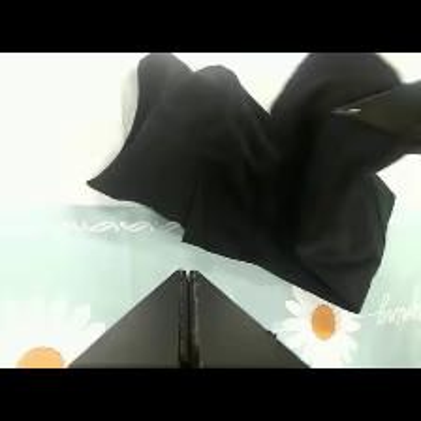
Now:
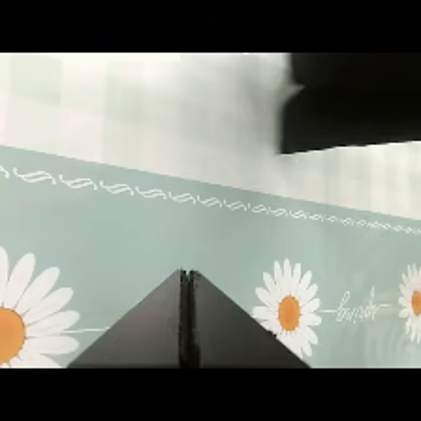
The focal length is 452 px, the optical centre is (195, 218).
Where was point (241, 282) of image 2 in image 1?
[269, 298]
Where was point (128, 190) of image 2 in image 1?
[148, 226]
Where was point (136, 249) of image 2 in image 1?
[160, 279]
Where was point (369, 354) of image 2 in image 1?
[418, 354]
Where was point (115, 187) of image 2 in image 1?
[135, 225]
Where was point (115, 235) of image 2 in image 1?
[139, 270]
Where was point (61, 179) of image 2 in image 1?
[84, 226]
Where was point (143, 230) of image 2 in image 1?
[166, 261]
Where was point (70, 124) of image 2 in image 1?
[88, 175]
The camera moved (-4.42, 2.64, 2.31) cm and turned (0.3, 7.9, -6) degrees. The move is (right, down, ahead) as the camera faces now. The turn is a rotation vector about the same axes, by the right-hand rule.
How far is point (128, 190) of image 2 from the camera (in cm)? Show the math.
Same point in image 1: (148, 226)
Lens distortion: small
With the camera's turn undone = (148, 226) rotated by (-0.3, -7.9, 6) degrees = (83, 220)
Parallax in x = 83 - 128 = -45 px
Pixels from centre = 83 - 195 = -112 px
Depth = (focal length * move right - pixels from centre * move ahead) / parallax = (452 * (-4.42) - (-112) * 2.31) / (-45) = (-1997.84 - (-258.72)) / (-45) = -1739.12 / (-45) = 38.6 cm
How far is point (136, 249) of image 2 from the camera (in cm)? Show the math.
Same point in image 1: (160, 279)
Lens distortion: small
With the camera's turn undone = (160, 279) rotated by (-0.3, -7.9, 6) degrees = (90, 275)
Parallax in x = 90 - 136 = -46 px
Pixels from centre = 90 - 195 = -105 px
Depth = (focal length * move right - pixels from centre * move ahead) / parallax = (452 * (-4.42) - (-105) * 2.31) / (-46) = (-1997.84 - (-242.55)) / (-46) = -1755.29 / (-46) = 38.2 cm
